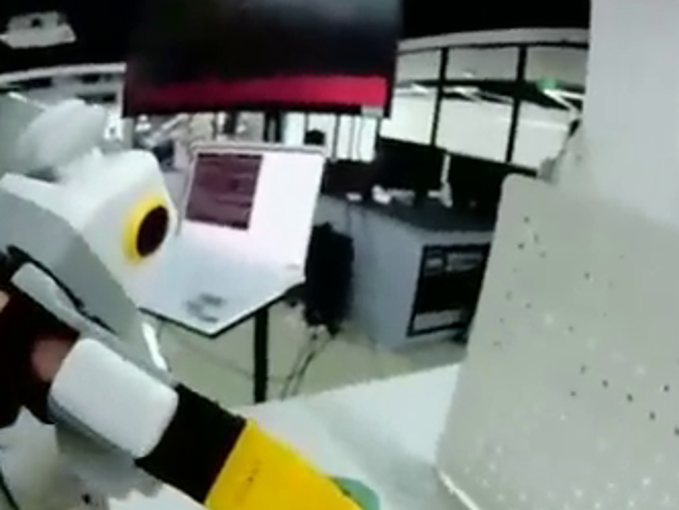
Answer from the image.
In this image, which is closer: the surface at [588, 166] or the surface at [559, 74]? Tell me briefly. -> Should be the surface at [588, 166].
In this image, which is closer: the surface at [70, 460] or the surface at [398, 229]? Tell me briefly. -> Should be the surface at [70, 460].
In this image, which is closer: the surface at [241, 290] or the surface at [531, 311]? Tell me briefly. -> Should be the surface at [531, 311].
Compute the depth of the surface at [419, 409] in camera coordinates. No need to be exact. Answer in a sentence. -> It's about 63 cm away.
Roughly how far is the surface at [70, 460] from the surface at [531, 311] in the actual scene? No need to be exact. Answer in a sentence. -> It comes to 38 cm.
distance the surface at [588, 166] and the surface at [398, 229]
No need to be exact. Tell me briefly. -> Roughly 132 cm.
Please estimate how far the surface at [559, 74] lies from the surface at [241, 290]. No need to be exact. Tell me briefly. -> Roughly 368 cm.
